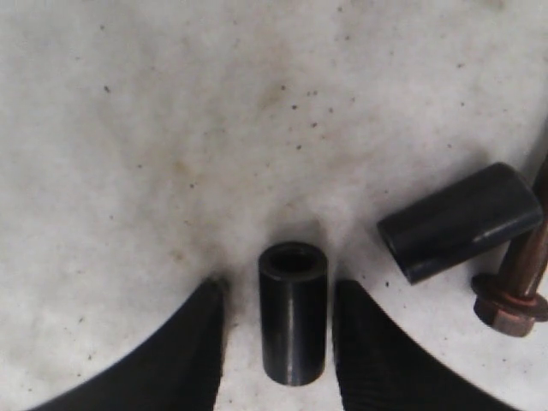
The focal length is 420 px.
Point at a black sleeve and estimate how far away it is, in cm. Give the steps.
Pixel: (293, 312)
Edges: (292, 241), (292, 385)
Apparent size = 385 - 241 = 144 px
Physical size: about 3.8 cm
Distance from the camera = focal length * physical size / apparent size = 420 * 3.8 / 144 = 11.1 cm
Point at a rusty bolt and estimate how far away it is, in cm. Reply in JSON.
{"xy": [514, 292], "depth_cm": 11.2}
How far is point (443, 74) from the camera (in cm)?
9.9
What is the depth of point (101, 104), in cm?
9.6
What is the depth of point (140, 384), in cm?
6.7
